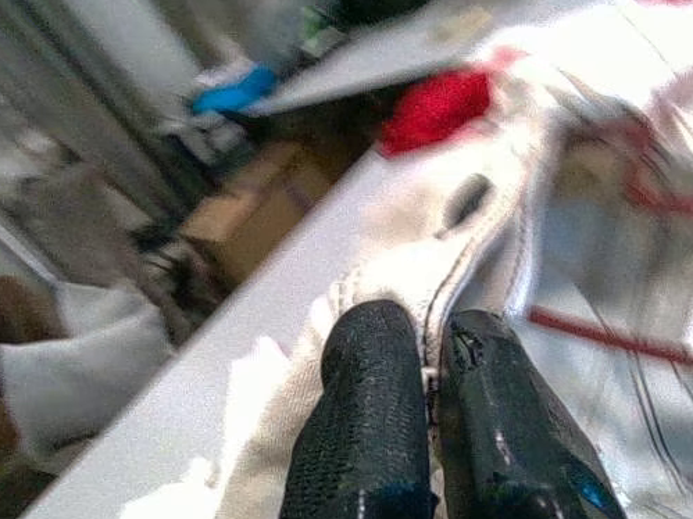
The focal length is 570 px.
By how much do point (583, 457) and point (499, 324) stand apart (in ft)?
0.090

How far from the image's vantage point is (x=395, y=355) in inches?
3.01

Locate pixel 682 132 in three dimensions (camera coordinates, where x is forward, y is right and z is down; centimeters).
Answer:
(41.1, 25.1, -9.5)

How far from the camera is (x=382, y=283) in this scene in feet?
0.344

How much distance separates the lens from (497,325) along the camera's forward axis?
0.282ft

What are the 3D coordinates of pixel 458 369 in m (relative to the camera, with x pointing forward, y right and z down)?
(0.077, 0.015, 0.015)

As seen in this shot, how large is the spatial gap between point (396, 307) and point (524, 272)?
0.123ft

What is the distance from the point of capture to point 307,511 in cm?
5.9

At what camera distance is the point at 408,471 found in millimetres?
60

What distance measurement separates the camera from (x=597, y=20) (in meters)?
0.526

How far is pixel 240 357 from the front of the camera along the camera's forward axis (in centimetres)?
62.9

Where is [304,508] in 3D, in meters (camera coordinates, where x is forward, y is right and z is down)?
(0.060, -0.005, 0.027)

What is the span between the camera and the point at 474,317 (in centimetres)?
8.8

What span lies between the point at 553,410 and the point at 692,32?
1.620 ft

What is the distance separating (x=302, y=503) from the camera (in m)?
0.060
